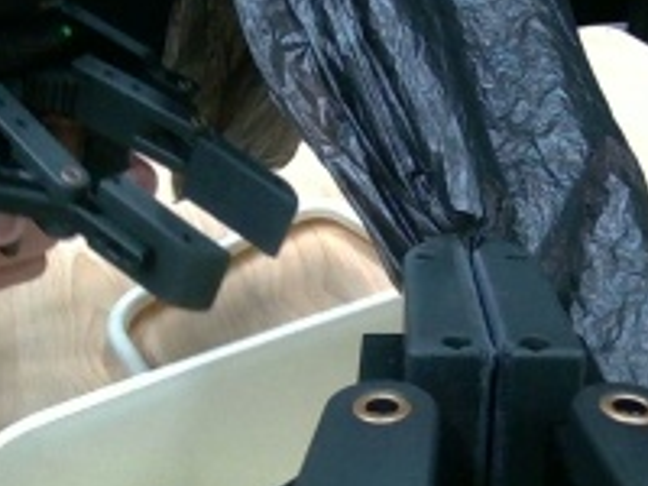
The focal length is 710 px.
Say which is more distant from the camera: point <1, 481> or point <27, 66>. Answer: The farther one is point <27, 66>.
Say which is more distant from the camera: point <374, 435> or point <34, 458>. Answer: The farther one is point <34, 458>.
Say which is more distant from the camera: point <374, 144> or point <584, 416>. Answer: The farther one is point <374, 144>.
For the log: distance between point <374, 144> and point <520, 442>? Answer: Around 7.6 cm.
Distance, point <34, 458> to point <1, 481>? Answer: About 0.8 cm.
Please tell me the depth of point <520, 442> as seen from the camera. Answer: The depth is 7.8 cm.
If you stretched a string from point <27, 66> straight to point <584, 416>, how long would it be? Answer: About 20.8 cm apart.
